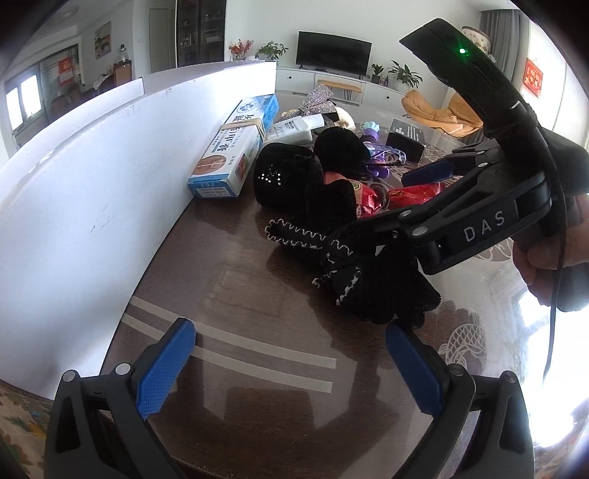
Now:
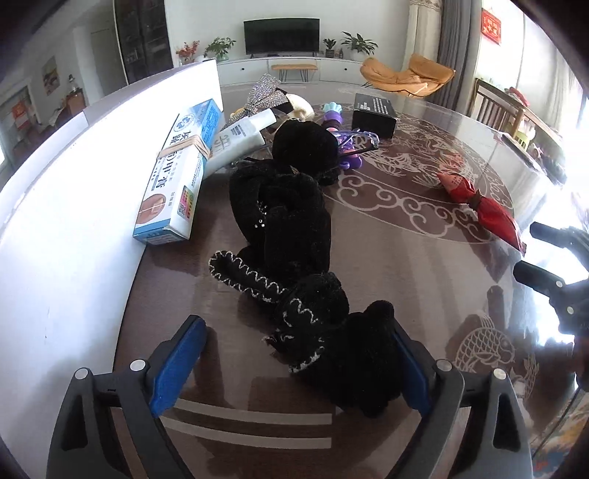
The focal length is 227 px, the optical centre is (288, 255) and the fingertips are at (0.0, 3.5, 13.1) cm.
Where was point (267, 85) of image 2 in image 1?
[321, 94]
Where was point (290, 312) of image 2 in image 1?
[332, 251]
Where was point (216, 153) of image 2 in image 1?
[270, 138]
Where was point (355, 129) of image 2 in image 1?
[388, 146]
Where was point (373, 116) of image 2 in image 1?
[405, 140]
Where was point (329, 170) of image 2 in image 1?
[360, 173]
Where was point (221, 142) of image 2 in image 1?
[275, 131]
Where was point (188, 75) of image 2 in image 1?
[252, 69]
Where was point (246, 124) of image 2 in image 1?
[299, 122]
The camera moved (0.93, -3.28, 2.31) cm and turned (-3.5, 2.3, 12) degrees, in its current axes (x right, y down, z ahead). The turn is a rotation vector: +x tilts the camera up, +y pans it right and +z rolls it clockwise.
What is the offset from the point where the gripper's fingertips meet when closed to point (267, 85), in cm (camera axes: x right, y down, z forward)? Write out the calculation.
In image 1: (321, 94)
Lens distortion: too large to triangulate
Depth by eye ≈ 17.3 cm
Right of the camera ≈ -2.0 cm
Down from the camera ≈ -16.4 cm
From the fingertips = (right, down, depth) - fingertips = (-2.0, -16.4, 17.3) - (0.0, 3.5, 13.1) = (-2.0, -19.9, 4.2) cm
Between the fingers? no
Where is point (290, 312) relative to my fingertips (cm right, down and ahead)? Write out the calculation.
In image 1: (332, 251)
Lens distortion: small
Without the rotation = (332, 251) rotated by (3.5, -2.3, -12) degrees = (320, 229)
Disparity in y = 229 - 312 = -83 px
Pixels from centre = 229 - 255 = -26 px
Depth = (focal length · move down - pixels from centre · move ahead) / disparity = (227 · (-3.28) - (-26) · 2.31) / (-83) = (-744.56 - (-60.06)) / (-83) = -684.5 / (-83) = 8.2 cm
Right of the camera = (x - centre x) · depth / focal length = (290 - 288) · 8.2 / 227 = 0.1 cm
Down from the camera = (y - centre y) · depth / focal length = (312 - 255) · 8.2 / 227 = 2.1 cm
From the fingertips = (right, down, depth) - fingertips = (0.1, 2.1, 8.2) - (0.0, 3.5, 13.1) = (0.1, -1.4, -4.9) cm
Between the fingers? no
